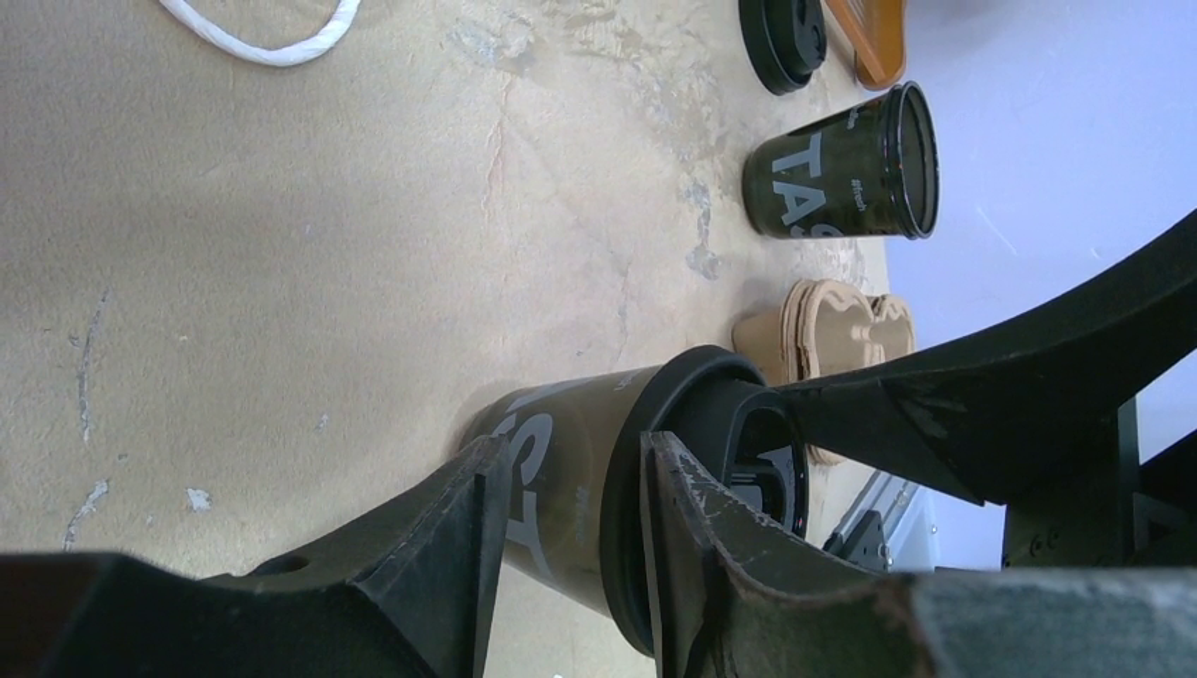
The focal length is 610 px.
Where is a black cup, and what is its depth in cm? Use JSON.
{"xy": [841, 177], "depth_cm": 33.7}
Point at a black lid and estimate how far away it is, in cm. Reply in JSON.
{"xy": [791, 41], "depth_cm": 39.4}
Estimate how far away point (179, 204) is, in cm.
15.8
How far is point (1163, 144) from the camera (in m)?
0.50
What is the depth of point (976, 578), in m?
0.03
